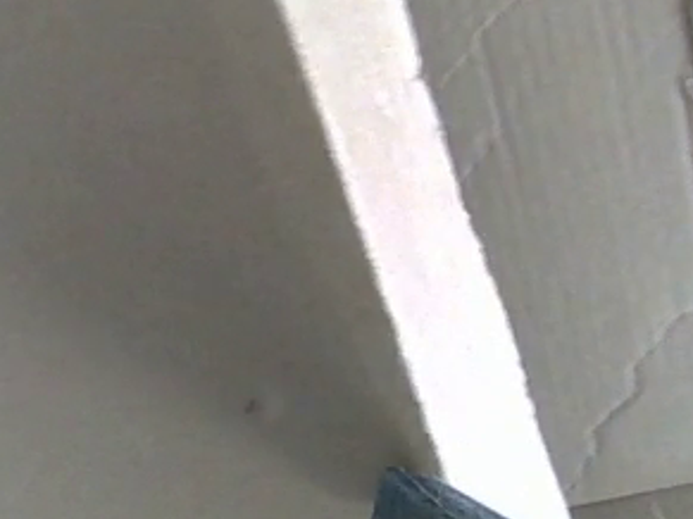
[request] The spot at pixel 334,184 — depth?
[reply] 129 millimetres
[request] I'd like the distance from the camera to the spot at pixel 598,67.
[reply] 246 millimetres
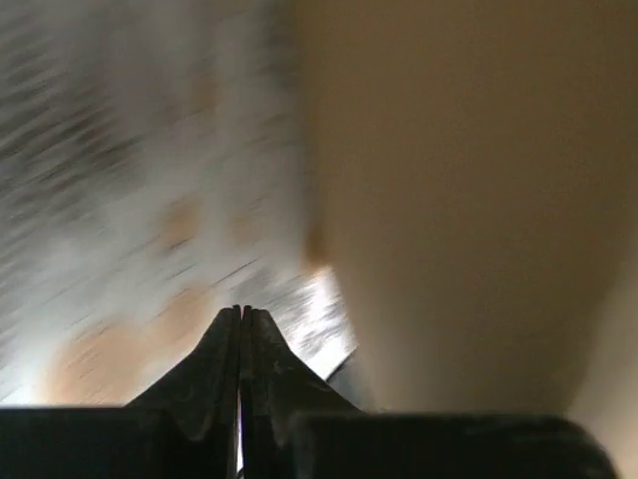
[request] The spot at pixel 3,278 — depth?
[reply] 120 millimetres
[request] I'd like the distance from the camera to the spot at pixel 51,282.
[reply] 133 millimetres
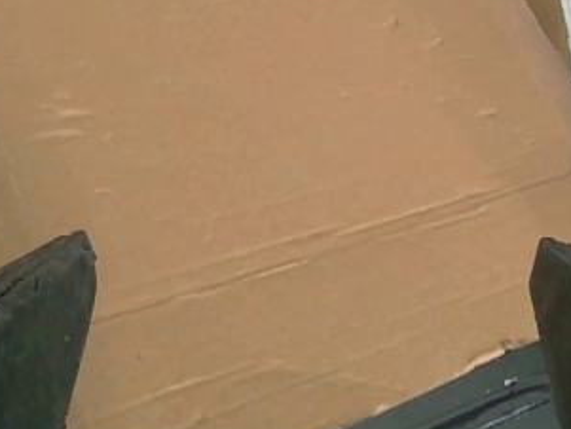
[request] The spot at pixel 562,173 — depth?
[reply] 370 millimetres
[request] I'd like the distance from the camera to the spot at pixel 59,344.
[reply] 133 millimetres
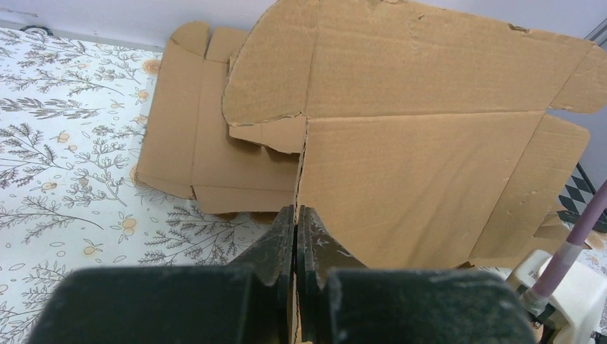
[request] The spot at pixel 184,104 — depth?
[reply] 427 millimetres
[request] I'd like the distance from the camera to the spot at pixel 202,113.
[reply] 436 millimetres
